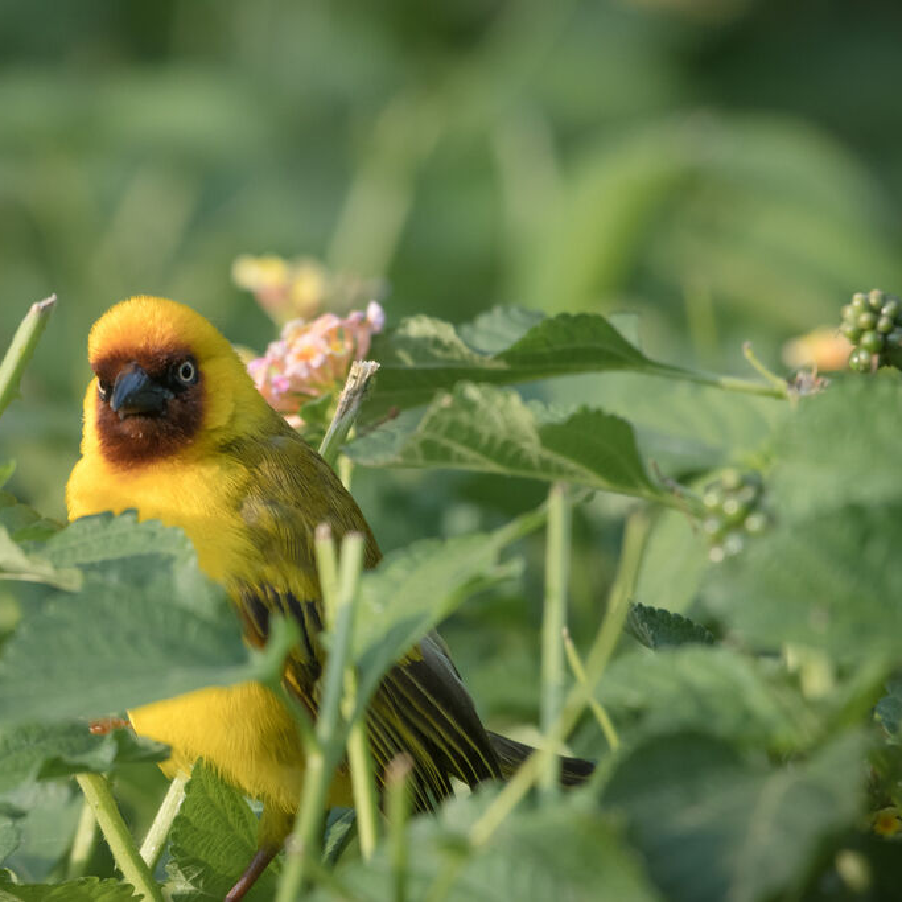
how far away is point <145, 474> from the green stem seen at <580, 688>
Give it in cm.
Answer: 21.4 centimeters
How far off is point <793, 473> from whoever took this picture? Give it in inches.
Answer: 13.3 inches
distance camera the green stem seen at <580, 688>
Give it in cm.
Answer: 32.4 centimeters
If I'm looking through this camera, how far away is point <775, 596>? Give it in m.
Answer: 0.323 meters
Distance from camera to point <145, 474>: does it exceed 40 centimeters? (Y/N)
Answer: Y
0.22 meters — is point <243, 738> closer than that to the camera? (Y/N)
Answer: N
